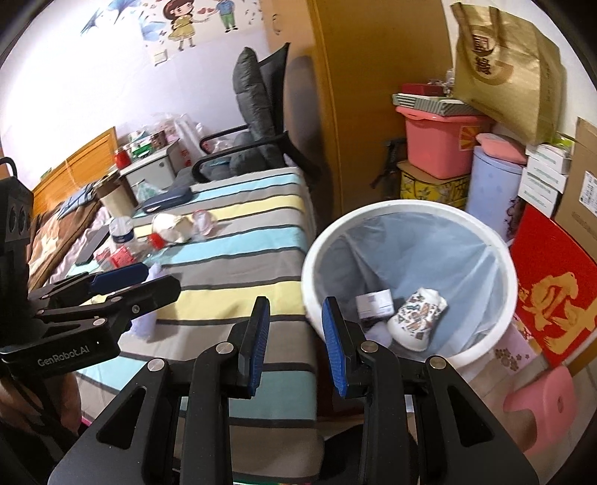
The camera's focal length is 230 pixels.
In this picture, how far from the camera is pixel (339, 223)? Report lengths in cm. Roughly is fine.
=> Pixel (339, 223) sits about 30cm away.
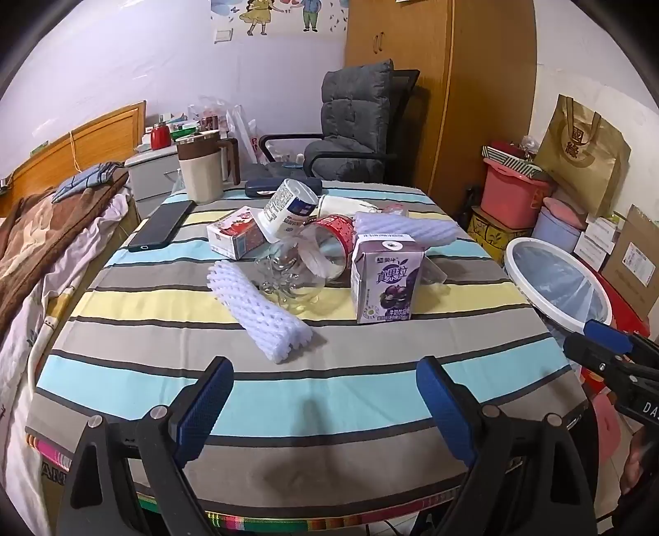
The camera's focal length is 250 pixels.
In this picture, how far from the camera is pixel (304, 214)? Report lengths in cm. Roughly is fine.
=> Pixel (304, 214) sits about 28cm away.
